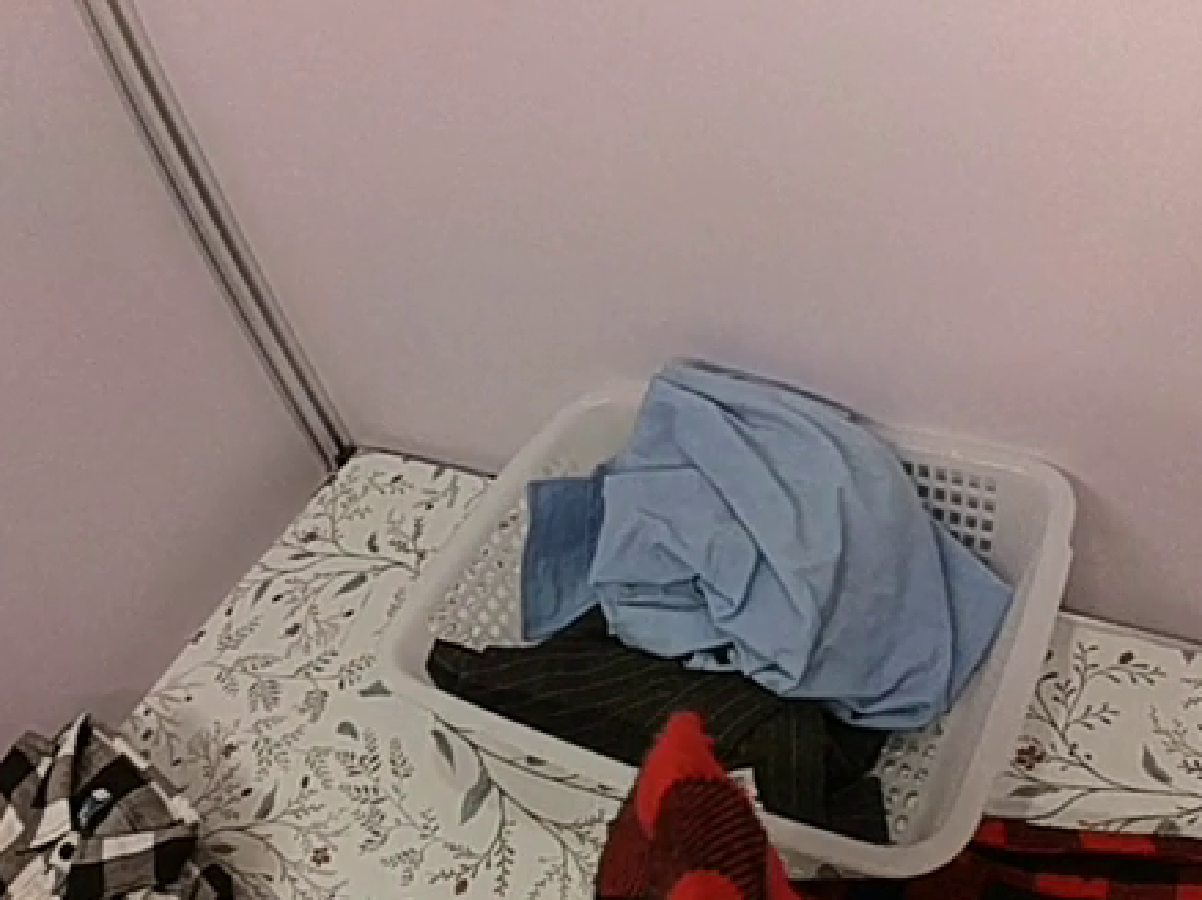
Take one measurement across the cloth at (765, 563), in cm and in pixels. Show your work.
Real size ~ 16.2 cm
Opposite edges: (738, 670), (809, 399)
Size in the image = sqrt((809 - 738)**2 + (670 - 399)**2) = 280 px
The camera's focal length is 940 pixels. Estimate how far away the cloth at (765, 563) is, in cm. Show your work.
Distance from the camera = focal length * real size / size in the image = 940 * 16.2 / 280 = 54.4 cm
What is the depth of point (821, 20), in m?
0.380
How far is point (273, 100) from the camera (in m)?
0.571
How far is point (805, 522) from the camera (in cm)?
50.3
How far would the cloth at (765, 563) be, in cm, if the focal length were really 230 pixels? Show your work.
Distance from the camera = focal length * real size / size in the image = 230 * 16.2 / 280 = 13.3 cm
